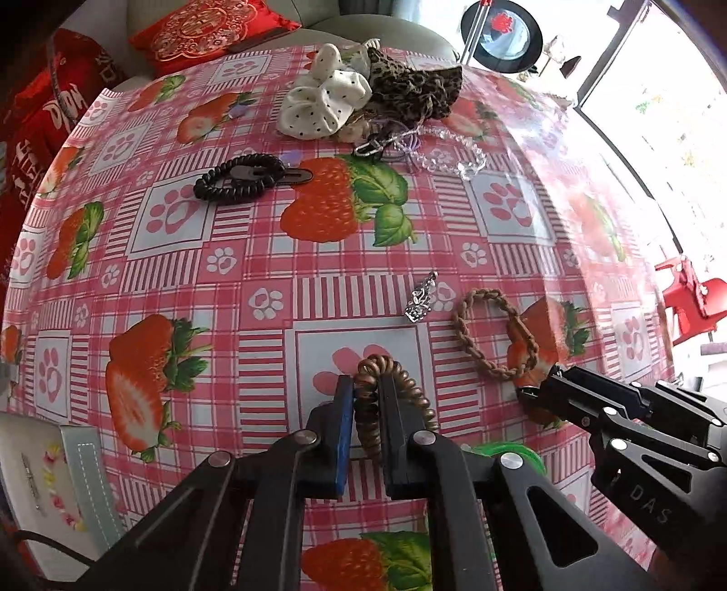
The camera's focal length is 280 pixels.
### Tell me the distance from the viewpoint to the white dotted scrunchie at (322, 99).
6.3 in

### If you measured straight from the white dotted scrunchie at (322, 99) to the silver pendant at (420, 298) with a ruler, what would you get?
6.3 in

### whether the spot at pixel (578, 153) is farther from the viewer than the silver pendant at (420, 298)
Yep

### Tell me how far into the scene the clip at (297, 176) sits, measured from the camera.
6.8 in

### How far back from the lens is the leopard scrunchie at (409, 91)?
7.0 in

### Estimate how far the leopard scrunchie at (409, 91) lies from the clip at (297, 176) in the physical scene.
4.8 in

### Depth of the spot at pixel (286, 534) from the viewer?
1.7 in

